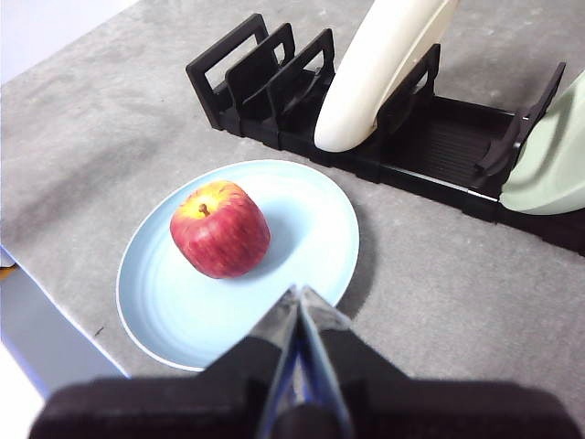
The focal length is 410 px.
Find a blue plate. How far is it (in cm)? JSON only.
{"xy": [302, 229], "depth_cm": 35.5}
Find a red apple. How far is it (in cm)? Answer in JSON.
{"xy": [218, 229], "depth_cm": 29.2}
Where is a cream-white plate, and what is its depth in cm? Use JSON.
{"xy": [384, 65], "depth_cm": 26.4}
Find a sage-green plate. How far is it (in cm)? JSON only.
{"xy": [552, 155], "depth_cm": 33.7}
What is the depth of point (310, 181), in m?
0.371
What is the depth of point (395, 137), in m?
0.390
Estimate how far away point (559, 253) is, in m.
0.299
